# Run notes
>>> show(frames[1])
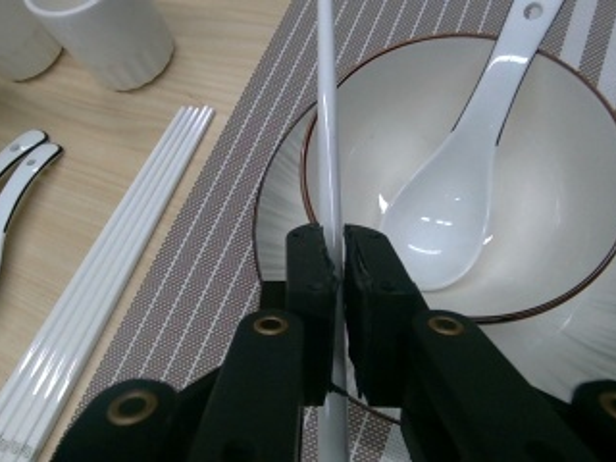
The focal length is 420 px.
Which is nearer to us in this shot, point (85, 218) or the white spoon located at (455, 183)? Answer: The white spoon located at (455, 183)
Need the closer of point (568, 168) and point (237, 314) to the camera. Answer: Point (568, 168)
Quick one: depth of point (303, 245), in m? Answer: 0.091 meters
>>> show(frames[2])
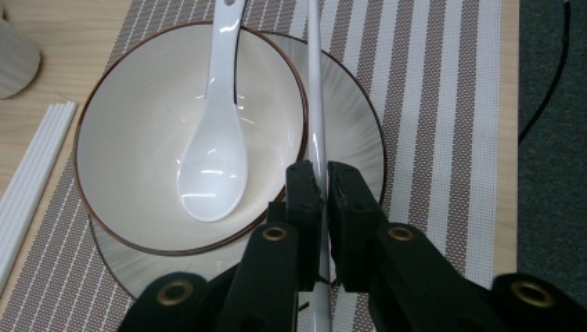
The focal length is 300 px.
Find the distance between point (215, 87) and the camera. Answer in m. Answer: 0.158 meters
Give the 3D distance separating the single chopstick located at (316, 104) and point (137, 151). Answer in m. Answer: 0.120 meters
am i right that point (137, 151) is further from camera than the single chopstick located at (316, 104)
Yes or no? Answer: Yes
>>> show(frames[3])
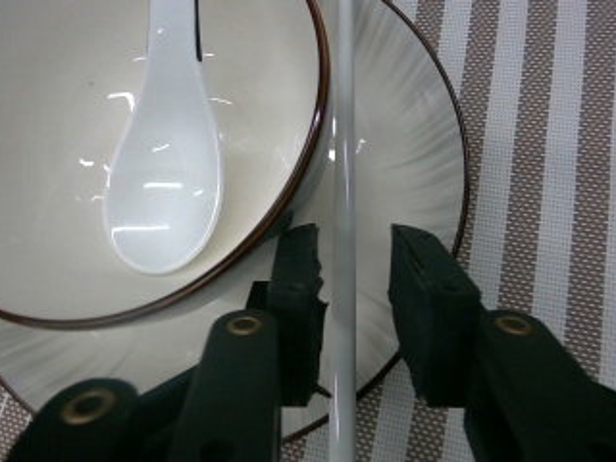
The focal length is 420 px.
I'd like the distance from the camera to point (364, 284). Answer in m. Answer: 0.133 meters
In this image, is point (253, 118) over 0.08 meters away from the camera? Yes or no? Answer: Yes
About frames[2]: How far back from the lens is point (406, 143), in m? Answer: 0.195 meters
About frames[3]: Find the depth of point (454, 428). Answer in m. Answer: 0.137 meters
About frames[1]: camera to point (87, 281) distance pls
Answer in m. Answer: 0.236 meters
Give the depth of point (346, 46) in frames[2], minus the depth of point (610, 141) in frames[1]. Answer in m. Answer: 0.072 meters
